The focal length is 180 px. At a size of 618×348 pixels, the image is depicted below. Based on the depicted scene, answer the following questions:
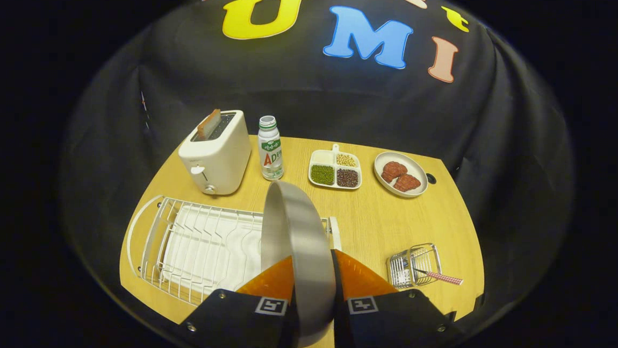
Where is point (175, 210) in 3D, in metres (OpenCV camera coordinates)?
(-0.368, 0.105, 0.368)

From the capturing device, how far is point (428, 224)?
16.14 inches

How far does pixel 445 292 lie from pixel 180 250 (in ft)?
2.231

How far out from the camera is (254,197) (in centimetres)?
44.8

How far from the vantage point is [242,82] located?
1.754ft

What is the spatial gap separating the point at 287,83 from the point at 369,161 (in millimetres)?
449

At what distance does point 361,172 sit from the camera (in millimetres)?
524

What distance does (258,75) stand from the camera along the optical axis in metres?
0.525

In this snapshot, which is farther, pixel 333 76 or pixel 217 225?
pixel 333 76

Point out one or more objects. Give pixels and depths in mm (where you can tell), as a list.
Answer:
- small wire basket (415, 264)
- dish (400, 174): 530 mm
- bottle (270, 148): 402 mm
- spoon (439, 277)
- rack (186, 242): 315 mm
- divided tray (335, 169): 525 mm

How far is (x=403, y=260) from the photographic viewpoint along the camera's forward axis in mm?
292

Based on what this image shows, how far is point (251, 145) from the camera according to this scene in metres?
0.615

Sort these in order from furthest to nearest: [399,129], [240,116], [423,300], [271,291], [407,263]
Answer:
[399,129]
[240,116]
[407,263]
[271,291]
[423,300]

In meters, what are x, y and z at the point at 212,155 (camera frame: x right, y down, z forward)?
(-0.201, -0.046, 0.327)

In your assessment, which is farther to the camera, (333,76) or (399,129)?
(399,129)

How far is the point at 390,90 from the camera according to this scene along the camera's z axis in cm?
59.6

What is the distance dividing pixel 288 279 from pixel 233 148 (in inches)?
15.10

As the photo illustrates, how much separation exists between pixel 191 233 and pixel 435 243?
646mm
